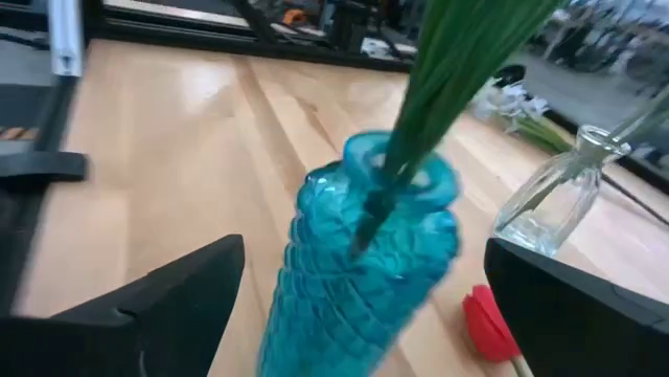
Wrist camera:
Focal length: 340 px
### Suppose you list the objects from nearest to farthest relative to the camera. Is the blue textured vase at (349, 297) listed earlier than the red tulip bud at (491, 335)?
yes

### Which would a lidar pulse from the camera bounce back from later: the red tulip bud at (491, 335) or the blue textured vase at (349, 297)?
the red tulip bud

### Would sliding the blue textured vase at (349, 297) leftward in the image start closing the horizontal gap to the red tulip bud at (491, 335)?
no

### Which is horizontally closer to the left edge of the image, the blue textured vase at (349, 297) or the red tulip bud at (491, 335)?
the blue textured vase

